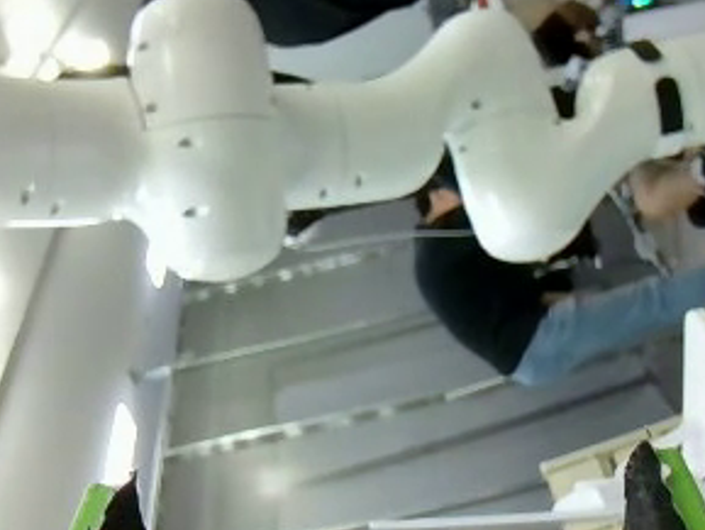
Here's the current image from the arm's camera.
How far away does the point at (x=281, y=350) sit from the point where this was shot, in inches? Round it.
173
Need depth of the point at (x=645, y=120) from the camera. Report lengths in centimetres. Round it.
81
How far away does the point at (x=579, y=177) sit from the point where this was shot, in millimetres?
795
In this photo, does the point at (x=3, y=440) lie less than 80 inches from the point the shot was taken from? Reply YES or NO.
NO.
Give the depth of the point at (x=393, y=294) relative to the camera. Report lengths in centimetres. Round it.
462
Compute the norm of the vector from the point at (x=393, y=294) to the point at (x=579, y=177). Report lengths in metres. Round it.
3.84
